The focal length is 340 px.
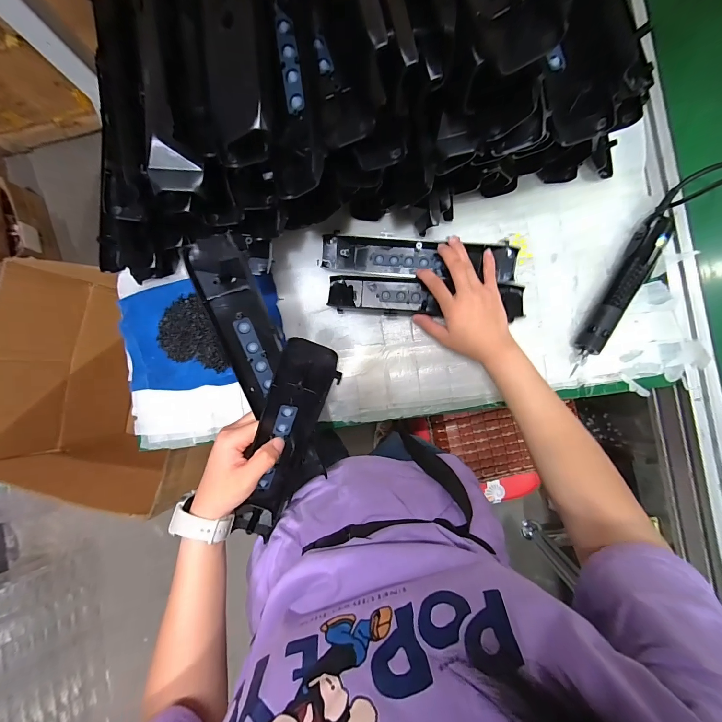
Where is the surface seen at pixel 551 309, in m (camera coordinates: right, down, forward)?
(0.270, -0.074, 0.481)

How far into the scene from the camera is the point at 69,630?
4.230 feet

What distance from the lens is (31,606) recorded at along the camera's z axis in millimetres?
1282

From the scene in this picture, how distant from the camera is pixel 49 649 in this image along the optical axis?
1.24 m

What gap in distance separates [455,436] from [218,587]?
22.74 inches

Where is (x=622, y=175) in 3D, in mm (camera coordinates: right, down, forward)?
(368, -261, 477)

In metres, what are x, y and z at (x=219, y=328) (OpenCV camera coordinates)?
(-0.135, -0.031, 0.322)

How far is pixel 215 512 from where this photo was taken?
328 millimetres

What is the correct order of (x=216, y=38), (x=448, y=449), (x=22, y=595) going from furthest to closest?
(x=22, y=595), (x=448, y=449), (x=216, y=38)

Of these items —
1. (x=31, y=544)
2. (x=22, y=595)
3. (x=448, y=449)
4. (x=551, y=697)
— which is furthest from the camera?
(x=31, y=544)

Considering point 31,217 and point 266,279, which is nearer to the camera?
point 266,279

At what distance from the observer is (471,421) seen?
0.79m

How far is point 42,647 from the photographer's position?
1226 mm

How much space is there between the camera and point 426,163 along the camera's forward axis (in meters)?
0.33

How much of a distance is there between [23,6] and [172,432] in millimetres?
554

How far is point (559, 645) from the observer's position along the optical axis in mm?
180

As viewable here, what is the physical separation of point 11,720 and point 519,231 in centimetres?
209.8

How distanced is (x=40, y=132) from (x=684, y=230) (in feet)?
6.76

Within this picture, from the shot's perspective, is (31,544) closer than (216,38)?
No

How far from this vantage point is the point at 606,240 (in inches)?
18.73

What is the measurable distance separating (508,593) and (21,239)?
1.84 m

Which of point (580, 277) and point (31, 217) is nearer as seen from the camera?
point (580, 277)

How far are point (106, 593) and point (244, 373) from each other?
1.69 metres
